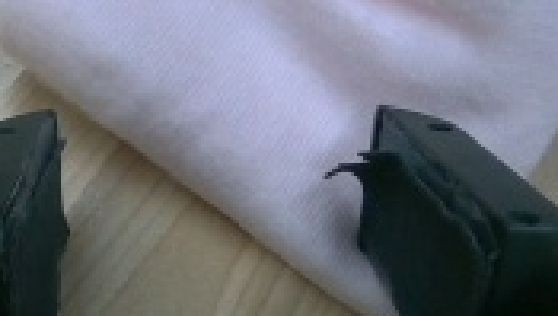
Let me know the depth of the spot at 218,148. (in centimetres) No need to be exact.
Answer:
10 cm.
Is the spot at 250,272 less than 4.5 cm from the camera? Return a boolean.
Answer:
False
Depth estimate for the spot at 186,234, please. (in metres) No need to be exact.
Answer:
0.11 m.
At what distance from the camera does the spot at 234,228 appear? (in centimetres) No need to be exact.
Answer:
11 cm.
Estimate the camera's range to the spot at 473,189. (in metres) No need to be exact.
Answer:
0.07 m.
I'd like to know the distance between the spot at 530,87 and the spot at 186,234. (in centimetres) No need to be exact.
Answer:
6 cm.
